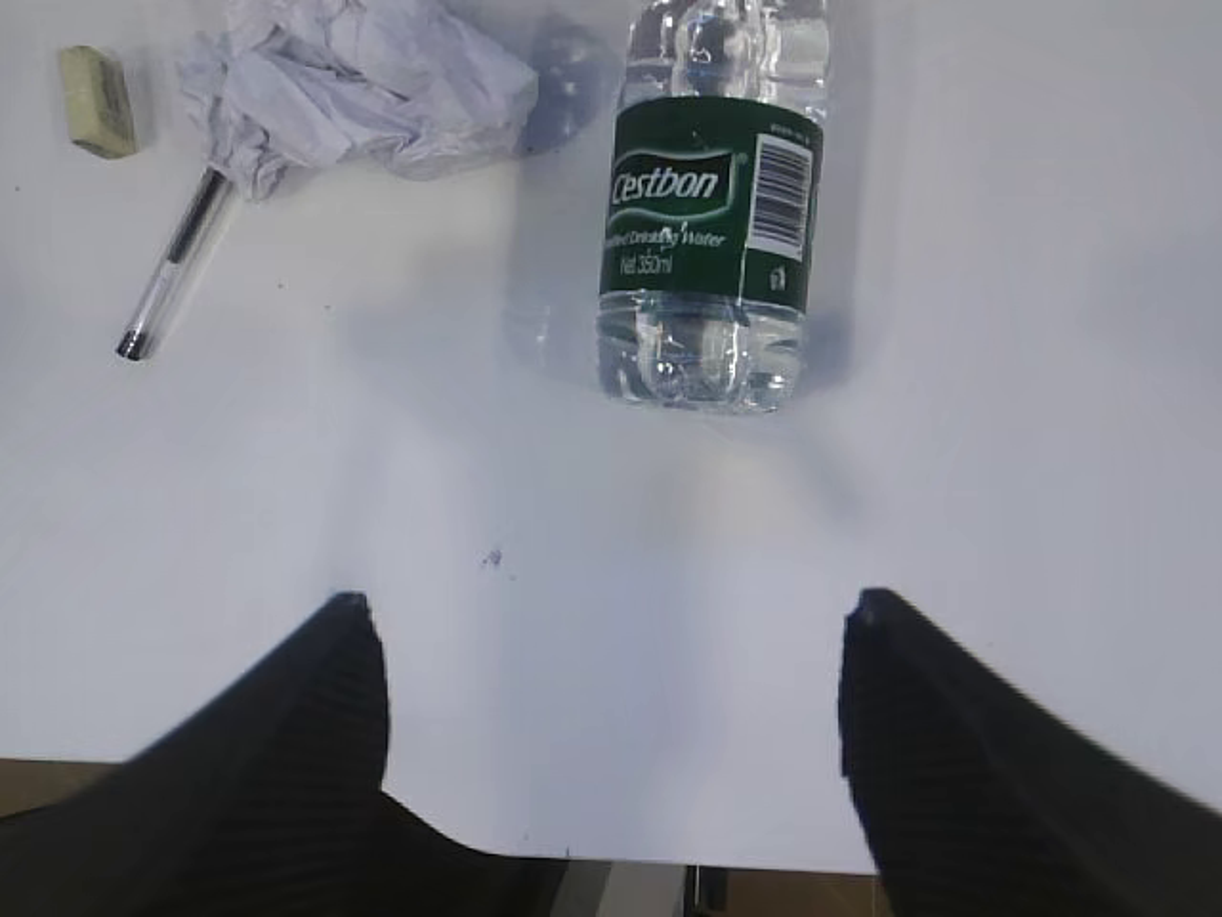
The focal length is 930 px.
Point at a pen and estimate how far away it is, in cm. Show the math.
Location: (138, 342)
Opposite edges: (129, 358), (220, 175)
Size in the image = √((220 − 129)² + (358 − 175)²) = 204 px
True size ≈ 7.2 cm
Depth = focal length × true size / size in the image = 930 × 7.2 / 204 = 32.8 cm
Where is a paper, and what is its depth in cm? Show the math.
Location: (312, 85)
Opposite edges: (188, 107), (525, 65)
Size in the image = √((525 − 188)² + (107 − 65)²) = 340 px
True size ≈ 11.1 cm
Depth = focal length × true size / size in the image = 930 × 11.1 / 340 = 30.4 cm
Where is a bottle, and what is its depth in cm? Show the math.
Location: (722, 104)
Opposite edges: (609, 190), (814, 210)
Size in the image = √((814 − 609)² + (210 − 190)²) = 206 px
True size ≈ 5.9 cm
Depth = focal length × true size / size in the image = 930 × 5.9 / 206 = 26.6 cm
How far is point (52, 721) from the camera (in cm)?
33.8
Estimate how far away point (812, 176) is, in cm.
26.7
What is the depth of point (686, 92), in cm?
25.7
